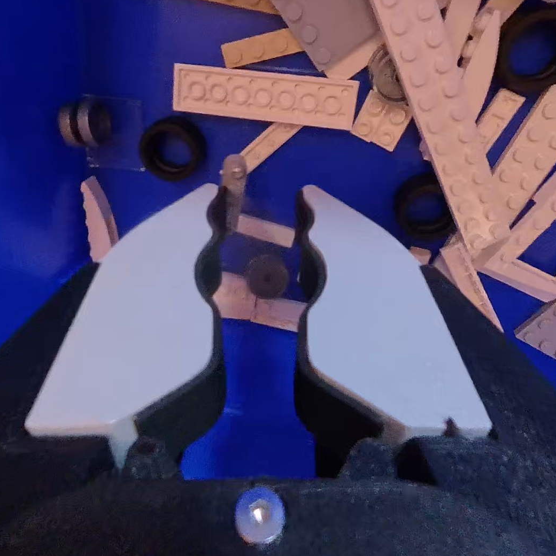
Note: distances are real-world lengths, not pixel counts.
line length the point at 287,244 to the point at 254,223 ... 1.7cm
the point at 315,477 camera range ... 18.2cm
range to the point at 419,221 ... 16.8cm
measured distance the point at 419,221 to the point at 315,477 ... 10.8cm
